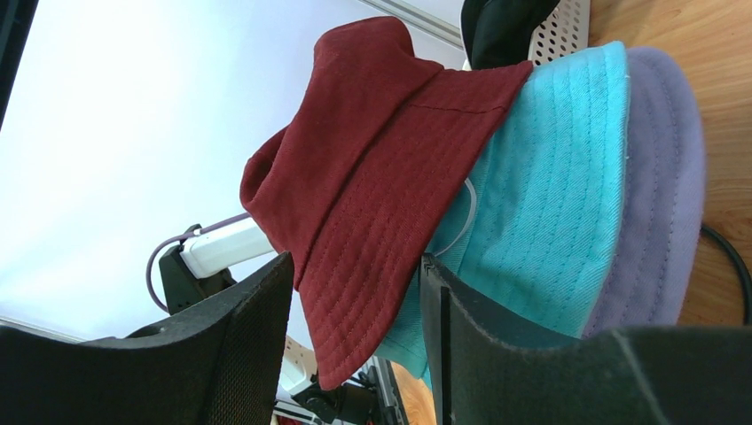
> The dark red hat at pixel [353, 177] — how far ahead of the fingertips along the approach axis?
Around 3.4 centimeters.
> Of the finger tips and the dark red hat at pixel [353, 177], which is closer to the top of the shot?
The dark red hat at pixel [353, 177].
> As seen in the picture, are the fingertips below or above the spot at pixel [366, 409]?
Above.
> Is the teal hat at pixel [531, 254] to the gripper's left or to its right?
Right.
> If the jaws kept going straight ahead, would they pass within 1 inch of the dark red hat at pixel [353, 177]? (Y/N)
Y.
